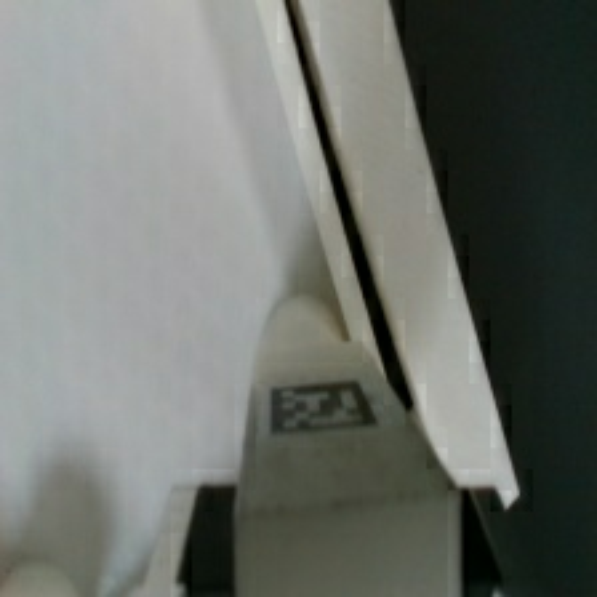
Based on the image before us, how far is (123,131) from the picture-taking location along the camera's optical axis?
0.14 m

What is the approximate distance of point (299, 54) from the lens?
0.12 meters

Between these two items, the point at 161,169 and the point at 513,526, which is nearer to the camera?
the point at 161,169

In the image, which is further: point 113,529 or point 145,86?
point 113,529

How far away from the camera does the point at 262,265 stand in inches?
5.79

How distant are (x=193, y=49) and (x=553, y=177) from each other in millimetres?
127

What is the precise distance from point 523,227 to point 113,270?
0.476 feet

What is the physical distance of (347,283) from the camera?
12.9 centimetres

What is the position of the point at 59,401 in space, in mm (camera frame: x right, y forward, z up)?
(-85, 149, -21)

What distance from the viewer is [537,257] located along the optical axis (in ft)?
0.51

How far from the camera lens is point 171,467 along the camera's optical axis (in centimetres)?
15.6

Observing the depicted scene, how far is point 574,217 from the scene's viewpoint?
155 mm

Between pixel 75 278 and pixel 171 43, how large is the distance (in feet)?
0.18

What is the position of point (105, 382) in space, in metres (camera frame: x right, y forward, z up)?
(-0.070, 0.149, -0.018)

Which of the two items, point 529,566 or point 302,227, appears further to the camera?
point 529,566

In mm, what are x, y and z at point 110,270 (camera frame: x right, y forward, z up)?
(-65, 143, 4)

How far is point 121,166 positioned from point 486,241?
127 millimetres

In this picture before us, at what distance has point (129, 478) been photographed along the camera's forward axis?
155 mm

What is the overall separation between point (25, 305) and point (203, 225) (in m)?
0.06

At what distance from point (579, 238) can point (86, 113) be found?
6.85 inches

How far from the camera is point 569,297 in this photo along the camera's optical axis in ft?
0.52
